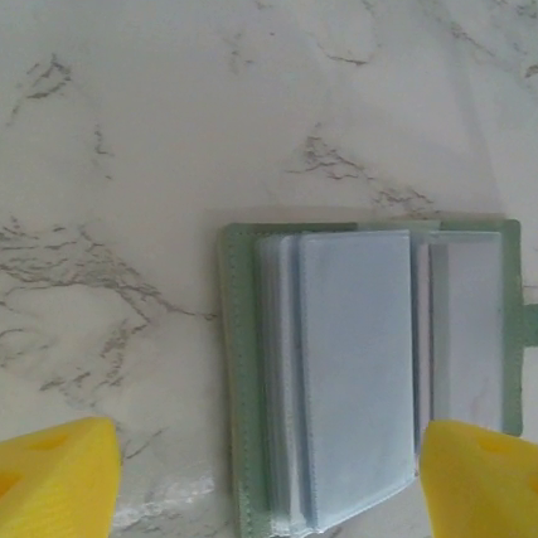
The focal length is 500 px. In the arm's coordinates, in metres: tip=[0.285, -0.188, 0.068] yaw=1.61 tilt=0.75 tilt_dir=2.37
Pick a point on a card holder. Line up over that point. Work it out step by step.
Card holder: at (368, 394)
Where the gripper would land: (158, 388)
Offset right in the picture ~ 0.068 m
Offset up in the picture ~ -0.007 m
Picture right, in the arm's axes = (cos(yaw), sin(yaw)) = (cos(1.61), sin(1.61)) = (-0.039, 0.999)
Picture up, in the arm's axes = (-sin(yaw), cos(yaw)) = (-0.999, -0.039)
Move = offset right * picture right + offset up * picture up = 0.068 * (-0.039, 0.999) + (-0.007) * (-0.999, -0.039) = (0.004, 0.068) m
Goal = tip + move = (0.285, -0.188) + (0.004, 0.068) = (0.289, -0.120) m
Distance to move = sqrt(0.004**2 + 0.068**2) = 0.068 m
Lined up before the move (within 0.02 m)? 0.068 >= 0.02, so no
